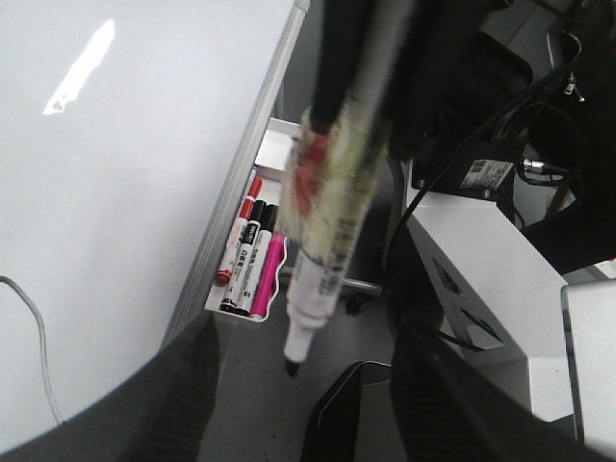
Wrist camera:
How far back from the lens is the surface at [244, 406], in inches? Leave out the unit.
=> 43.0
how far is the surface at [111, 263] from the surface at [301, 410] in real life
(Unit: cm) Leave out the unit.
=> 90.8
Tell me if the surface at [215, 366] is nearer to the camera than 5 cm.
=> no
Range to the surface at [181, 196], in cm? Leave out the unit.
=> 35.4
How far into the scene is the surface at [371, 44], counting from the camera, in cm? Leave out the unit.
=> 11.1
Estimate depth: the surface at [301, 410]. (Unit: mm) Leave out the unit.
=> 1096
